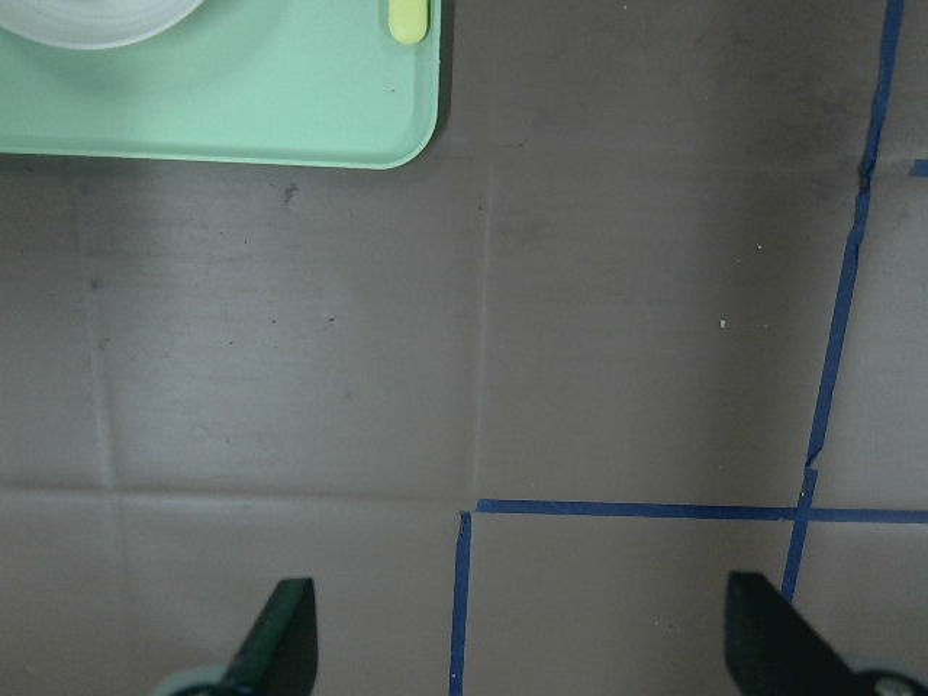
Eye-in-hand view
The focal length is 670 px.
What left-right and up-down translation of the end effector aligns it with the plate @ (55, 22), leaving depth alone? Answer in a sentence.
Move 9.8 inches left and 8.7 inches up to align with the plate @ (55, 22).
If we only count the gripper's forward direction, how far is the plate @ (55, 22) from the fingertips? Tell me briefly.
Approx. 9.5 inches.
